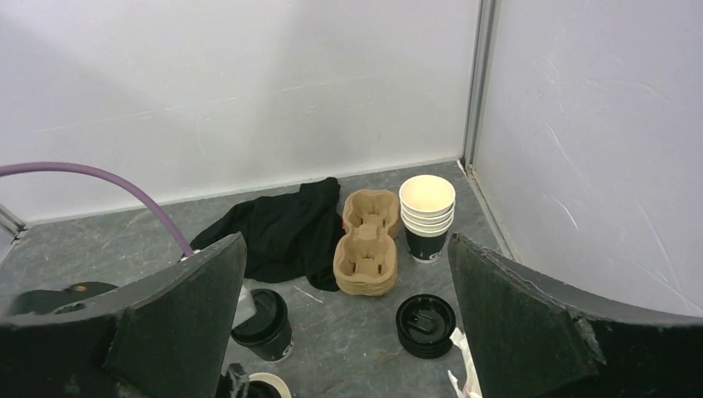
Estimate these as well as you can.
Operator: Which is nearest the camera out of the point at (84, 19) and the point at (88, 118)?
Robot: The point at (84, 19)
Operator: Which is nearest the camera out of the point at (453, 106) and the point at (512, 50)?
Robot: The point at (512, 50)
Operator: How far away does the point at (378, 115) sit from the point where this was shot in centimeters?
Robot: About 81.2 centimetres
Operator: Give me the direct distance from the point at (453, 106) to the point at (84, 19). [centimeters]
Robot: About 73.8 centimetres
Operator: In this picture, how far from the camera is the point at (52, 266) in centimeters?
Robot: About 80.7 centimetres
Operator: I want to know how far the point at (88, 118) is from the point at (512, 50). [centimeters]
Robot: About 85.8 centimetres
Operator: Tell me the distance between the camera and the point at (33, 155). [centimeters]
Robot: About 81.1 centimetres
